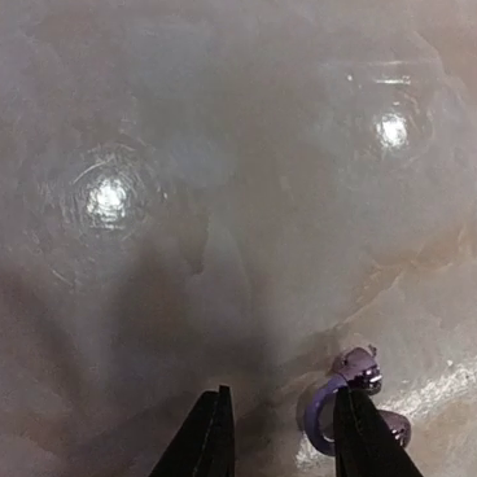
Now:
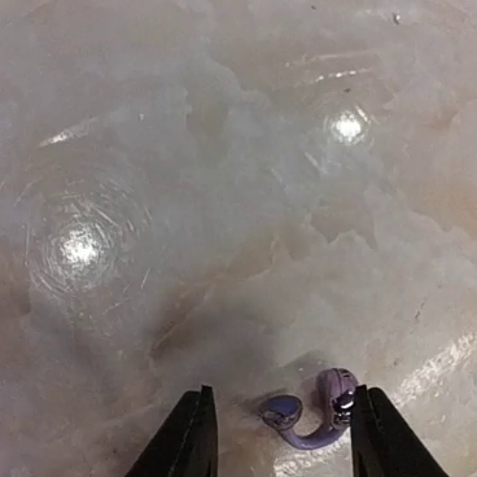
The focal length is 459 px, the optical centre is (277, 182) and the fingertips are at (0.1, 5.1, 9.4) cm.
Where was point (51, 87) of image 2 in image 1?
[255, 20]
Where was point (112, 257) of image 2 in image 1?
[303, 222]
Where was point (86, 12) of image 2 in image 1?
out of view
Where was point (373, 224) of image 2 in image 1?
out of view
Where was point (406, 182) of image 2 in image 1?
out of view
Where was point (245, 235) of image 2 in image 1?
[438, 222]
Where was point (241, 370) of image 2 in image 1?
[414, 362]
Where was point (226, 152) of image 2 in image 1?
[430, 133]
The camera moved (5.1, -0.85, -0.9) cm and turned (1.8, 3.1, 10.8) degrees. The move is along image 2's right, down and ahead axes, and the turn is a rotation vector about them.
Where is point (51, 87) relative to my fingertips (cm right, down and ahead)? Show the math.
In image 1: (255, 20)
Lens distortion: too large to triangulate
Estimated depth: about 13.2 cm
Right of the camera: about -7.2 cm
Down from the camera: about -3.0 cm
Offset = (right, down, depth) - fingertips = (-7.2, -3.0, 13.2) - (0.1, 5.1, 9.4) = (-7.3, -8.1, 3.8) cm
Between the fingers? no
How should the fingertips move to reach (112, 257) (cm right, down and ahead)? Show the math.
In image 1: (303, 222)
Lens distortion: noticeable, but triangulation still works here
Without the rotation = (303, 222) rotated by (-1.8, -3.1, -10.8) degrees = (287, 233)
Shift in x = 287 - 112 = 175 px
Pixels from centre = 287 - 277 = 10 px
Depth = (focal length * move right - pixels from centre * move ahead) / shift = (459 * 5.1 - 10 * (-0.9)) / 175 = (2340.9 - (-9)) / 175 = 2349.9 / 175 = 13.4 cm
Right of the camera: about -5.1 cm
Down from the camera: about 2.3 cm
Offset = (right, down, depth) - fingertips = (-5.1, 2.3, 13.4) - (0.1, 5.1, 9.4) = (-5.2, -2.8, 4.0) cm
Between the fingers? no
